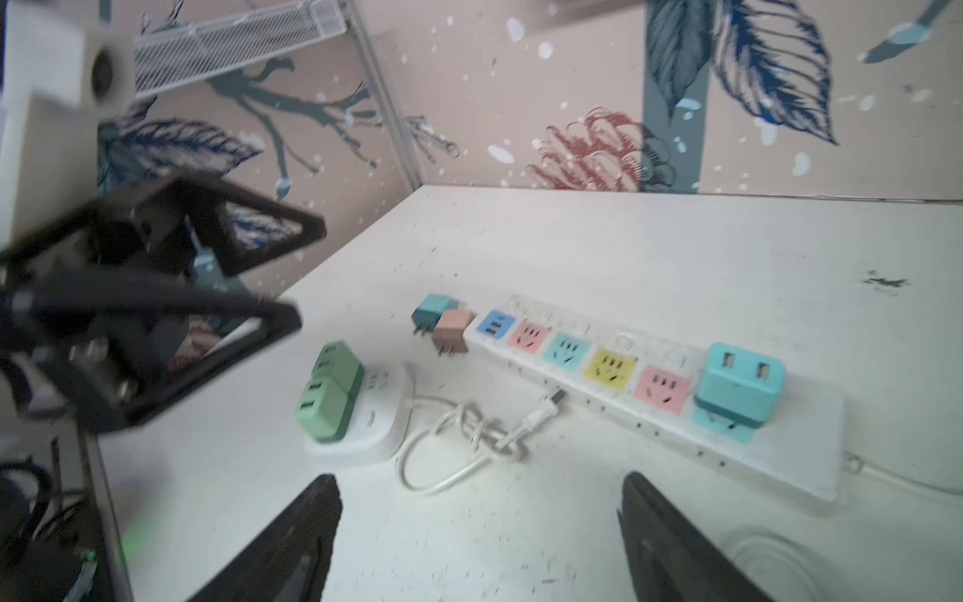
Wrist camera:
<question>does the long white power strip at (x=784, y=456) fall within 50 centimetres of gripper tips</question>
<answer>Yes.</answer>
<question>does the plug at (x=456, y=318) fall within 55 centimetres of gripper tips</question>
<answer>Yes.</answer>
